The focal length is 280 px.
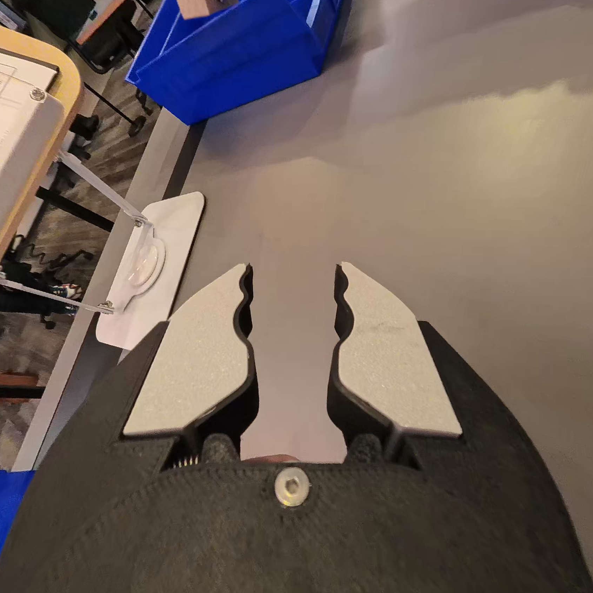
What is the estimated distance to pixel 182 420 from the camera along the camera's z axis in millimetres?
63

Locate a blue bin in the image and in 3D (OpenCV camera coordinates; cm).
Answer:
(235,62), at (-7.5, -28.6, 33.9)

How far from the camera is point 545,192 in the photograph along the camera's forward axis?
179mm

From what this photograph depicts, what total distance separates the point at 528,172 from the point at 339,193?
13.8 centimetres

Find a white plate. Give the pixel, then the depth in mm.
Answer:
(162, 263), 373 mm

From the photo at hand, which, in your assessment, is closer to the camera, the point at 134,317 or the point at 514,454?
the point at 514,454

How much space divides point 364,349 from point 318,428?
0.493 ft

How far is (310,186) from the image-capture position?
28.7 centimetres

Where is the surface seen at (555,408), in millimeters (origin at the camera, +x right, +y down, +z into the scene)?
(133, 58, 148)

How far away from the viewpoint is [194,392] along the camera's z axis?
0.069 m

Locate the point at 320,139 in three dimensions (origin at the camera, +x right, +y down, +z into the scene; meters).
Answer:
(0.025, -0.169, 0.301)

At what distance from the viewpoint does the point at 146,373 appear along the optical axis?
0.074 metres

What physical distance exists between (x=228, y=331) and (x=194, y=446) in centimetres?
3.3

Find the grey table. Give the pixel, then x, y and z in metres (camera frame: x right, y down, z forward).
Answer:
(432, 208), at (0.103, -0.067, 0.214)

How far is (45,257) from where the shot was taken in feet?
9.775

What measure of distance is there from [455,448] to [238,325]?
65mm

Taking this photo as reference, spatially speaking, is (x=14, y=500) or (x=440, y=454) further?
(x=14, y=500)

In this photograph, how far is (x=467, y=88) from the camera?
0.753 feet

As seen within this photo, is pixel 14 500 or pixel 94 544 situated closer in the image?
pixel 94 544

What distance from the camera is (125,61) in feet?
12.543
